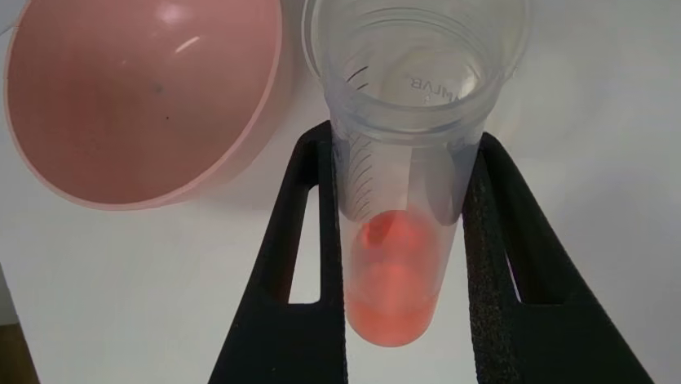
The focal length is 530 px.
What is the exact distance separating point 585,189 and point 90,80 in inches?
10.84

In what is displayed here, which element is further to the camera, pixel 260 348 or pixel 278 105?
pixel 278 105

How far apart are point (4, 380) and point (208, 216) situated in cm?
130.8

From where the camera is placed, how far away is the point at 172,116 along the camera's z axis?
31.5cm

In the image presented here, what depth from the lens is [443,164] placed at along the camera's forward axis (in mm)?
105

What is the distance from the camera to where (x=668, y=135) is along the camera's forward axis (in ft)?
0.82

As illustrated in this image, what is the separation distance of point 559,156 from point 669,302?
3.29 inches

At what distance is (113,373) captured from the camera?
318mm

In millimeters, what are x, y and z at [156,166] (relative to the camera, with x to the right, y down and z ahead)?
(-104, -15, 301)

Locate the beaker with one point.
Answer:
[502,9]

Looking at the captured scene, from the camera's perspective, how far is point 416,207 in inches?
4.47

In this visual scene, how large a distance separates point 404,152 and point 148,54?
10.18 inches

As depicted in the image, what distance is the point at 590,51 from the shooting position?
10.44 inches

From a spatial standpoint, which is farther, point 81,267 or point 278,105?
point 81,267

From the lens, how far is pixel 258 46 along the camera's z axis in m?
0.30

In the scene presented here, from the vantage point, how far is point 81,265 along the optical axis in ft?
1.10

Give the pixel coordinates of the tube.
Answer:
[392,279]

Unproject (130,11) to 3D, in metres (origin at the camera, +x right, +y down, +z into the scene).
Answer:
(-0.121, -0.104, 0.298)
